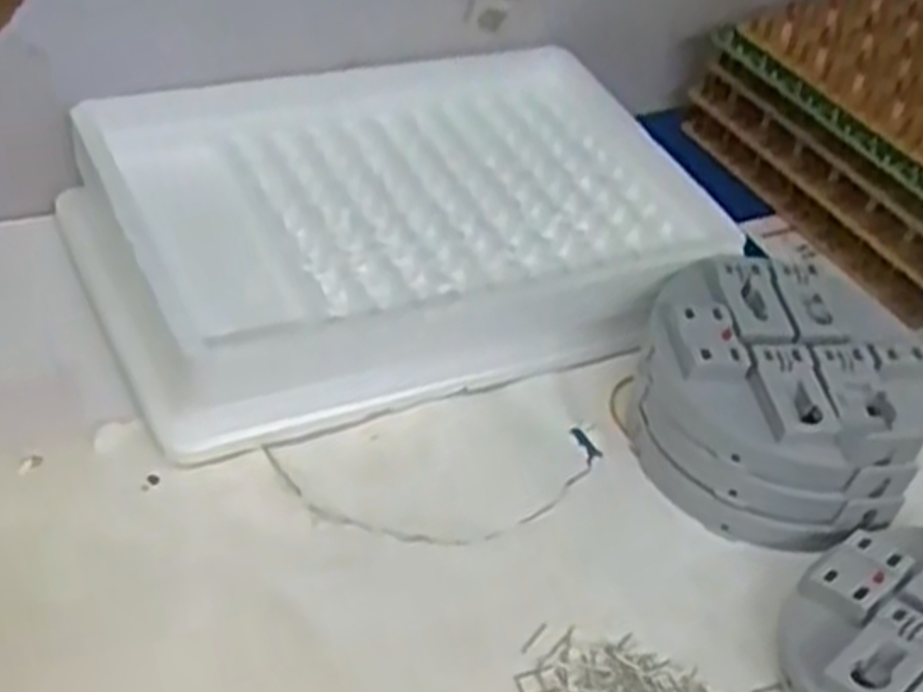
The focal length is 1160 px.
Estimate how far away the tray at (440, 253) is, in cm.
49.1
